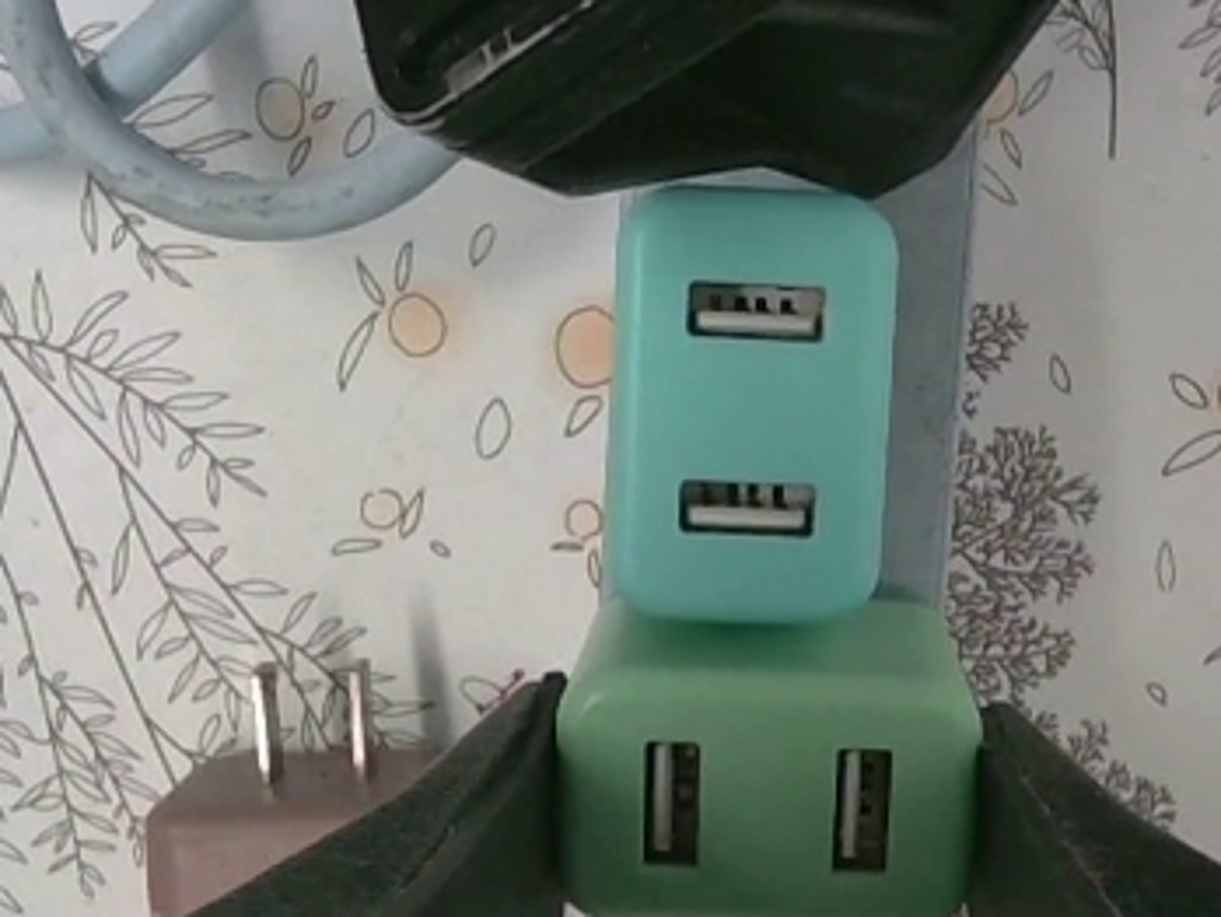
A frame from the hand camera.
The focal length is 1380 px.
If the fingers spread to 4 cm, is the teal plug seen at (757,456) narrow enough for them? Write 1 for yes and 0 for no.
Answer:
1
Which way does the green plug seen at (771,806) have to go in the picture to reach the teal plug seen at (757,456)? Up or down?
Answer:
up
